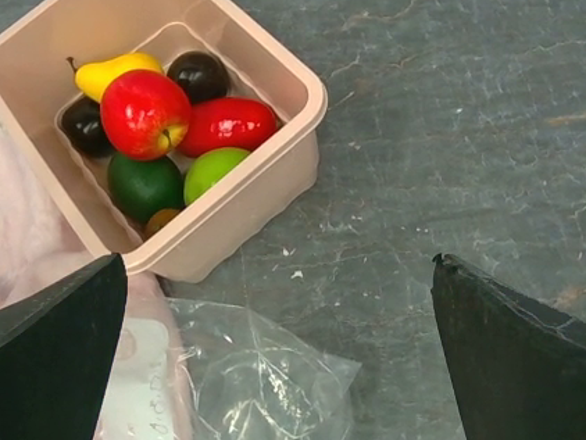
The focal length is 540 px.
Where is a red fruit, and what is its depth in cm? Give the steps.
Pixel: (146, 108)
Endpoints: (112, 81), (176, 145)
Size in pixels = sqrt((176 - 112)**2 + (145 - 81)**2) = 91 px
True size ~ 7.7 cm
Distance = focal length * true size / size in pixels = 540 * 7.7 / 91 = 45.7 cm
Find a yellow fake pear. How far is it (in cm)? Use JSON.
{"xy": [93, 77], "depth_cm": 54.1}
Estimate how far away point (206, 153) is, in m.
0.500
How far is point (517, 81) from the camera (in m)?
0.537
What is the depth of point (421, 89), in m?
0.556
